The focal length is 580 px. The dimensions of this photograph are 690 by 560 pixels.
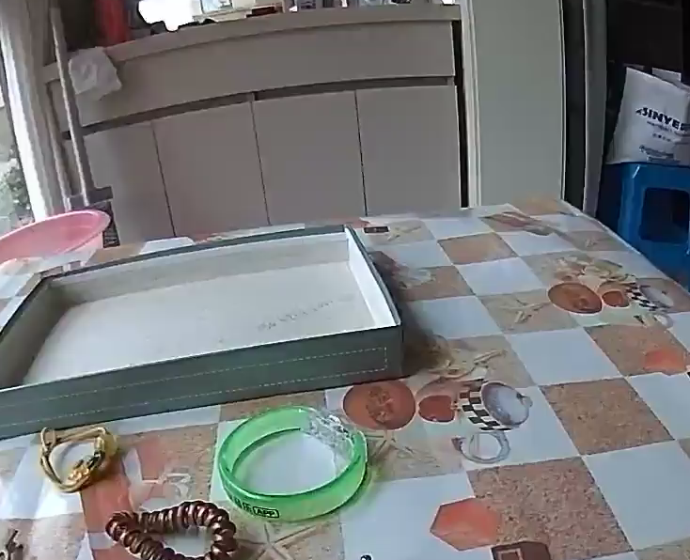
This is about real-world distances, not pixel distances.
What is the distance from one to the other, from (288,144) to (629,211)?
103.1cm

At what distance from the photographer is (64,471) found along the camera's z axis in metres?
0.29

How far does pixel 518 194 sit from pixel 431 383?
4.469ft

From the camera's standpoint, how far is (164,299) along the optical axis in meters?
0.48

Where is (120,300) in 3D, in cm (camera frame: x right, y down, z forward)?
(-20.2, 1.2, 49.9)

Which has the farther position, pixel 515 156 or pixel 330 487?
pixel 515 156

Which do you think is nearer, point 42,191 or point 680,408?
point 680,408

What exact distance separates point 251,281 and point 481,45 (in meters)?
1.20

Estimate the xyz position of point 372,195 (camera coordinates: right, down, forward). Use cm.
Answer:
(8.2, -25.2, 171.2)

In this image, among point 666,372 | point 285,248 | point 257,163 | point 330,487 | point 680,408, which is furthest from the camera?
point 257,163

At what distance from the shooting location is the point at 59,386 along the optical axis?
1.024 feet

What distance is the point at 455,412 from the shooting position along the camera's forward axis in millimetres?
312

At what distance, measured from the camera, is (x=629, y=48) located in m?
1.70

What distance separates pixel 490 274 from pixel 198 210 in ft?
4.39

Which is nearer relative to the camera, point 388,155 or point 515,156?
point 515,156

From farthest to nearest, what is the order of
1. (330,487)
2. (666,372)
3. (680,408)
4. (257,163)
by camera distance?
(257,163) > (666,372) > (680,408) > (330,487)

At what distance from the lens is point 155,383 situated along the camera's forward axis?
0.32 metres

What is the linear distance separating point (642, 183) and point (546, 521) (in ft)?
5.39

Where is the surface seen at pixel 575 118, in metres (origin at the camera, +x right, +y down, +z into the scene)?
(0.640, -0.484, 1.508)

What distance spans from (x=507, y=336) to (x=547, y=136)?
130.2cm

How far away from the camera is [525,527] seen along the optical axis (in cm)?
23.0

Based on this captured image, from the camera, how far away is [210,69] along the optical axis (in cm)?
151.8

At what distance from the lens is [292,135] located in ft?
5.32
